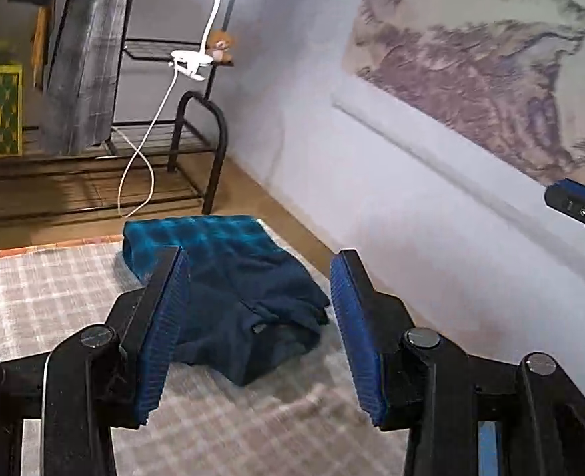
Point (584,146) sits 74.4 centimetres from the camera.
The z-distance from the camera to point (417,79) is 100.5 centimetres.
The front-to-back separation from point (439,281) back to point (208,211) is 40.8 centimetres.
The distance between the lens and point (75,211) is 122.3 centimetres.
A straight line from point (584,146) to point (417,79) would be 49.1 centimetres long.
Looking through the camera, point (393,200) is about 115.7 centimetres away.
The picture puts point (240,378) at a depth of 57.6 centimetres.
